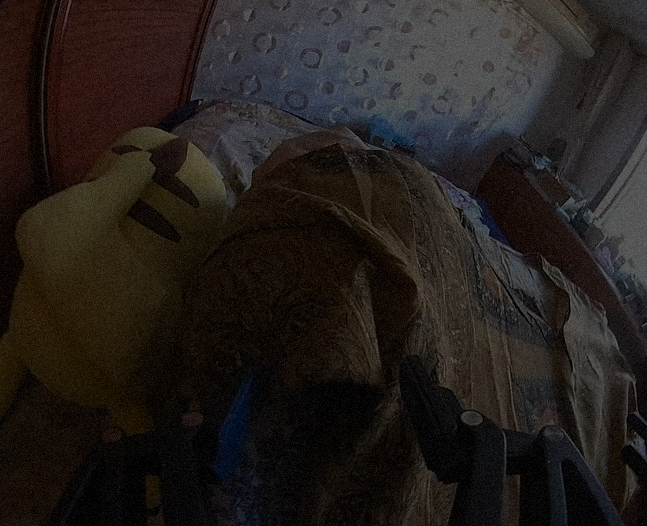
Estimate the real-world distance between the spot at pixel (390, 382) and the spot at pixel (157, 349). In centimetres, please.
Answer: 22.2 centimeters
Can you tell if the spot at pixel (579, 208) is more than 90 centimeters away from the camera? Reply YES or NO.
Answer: YES
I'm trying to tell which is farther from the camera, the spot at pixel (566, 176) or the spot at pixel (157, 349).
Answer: the spot at pixel (566, 176)
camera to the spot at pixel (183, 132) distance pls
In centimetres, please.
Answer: 73.2 centimeters
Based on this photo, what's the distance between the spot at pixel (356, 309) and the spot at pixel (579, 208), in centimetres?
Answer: 213.3 centimeters
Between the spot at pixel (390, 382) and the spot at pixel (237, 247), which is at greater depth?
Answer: the spot at pixel (237, 247)
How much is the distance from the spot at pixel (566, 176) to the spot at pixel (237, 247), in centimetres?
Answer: 241.6 centimeters
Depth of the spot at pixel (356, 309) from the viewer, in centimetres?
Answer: 11.3 centimeters
